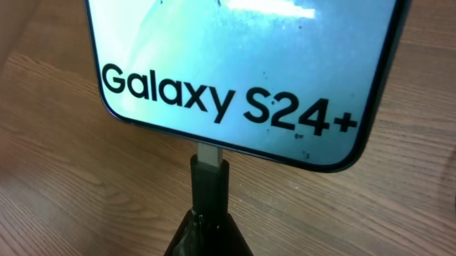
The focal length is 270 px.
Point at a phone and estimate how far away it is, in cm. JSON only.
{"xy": [243, 60], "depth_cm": 6.1}
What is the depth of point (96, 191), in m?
0.489
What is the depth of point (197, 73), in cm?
6.6
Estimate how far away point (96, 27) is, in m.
0.072
